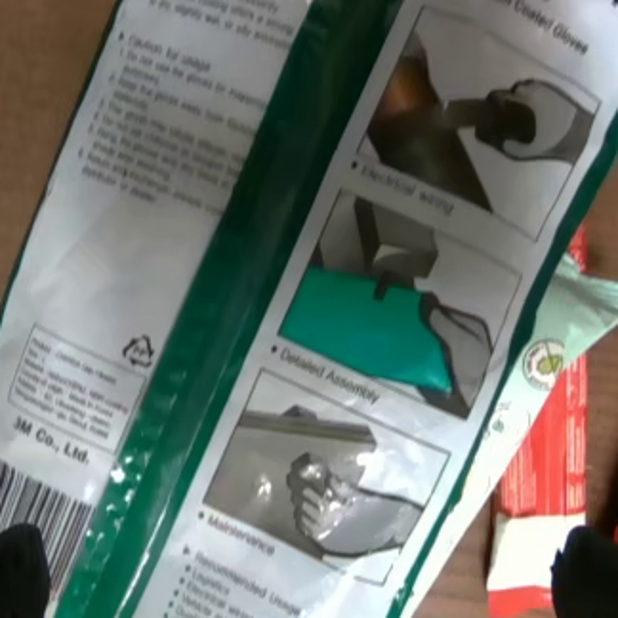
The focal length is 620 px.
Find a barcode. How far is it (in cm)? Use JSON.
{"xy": [10, 502], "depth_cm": 16.6}
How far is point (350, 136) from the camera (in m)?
0.146
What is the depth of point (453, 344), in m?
0.148
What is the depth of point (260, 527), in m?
0.157
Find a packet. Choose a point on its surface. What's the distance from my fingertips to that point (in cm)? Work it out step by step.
Where the fingertips would meet: pixel (290, 561), depth ≈ 9.5 cm
Packet: pixel (229, 473), depth ≈ 15.6 cm
Ahead = object depth - fingertip depth = 15.6 - 9.5 = 6.1 cm
Right of the fingertips ≈ -1.6 cm
Down from the fingertips ≈ -0.1 cm
Straight-line distance = √(ahead² + right² + down²) = √(6.1² + (-1.6)² + (-0.1)²) = 6.3 cm
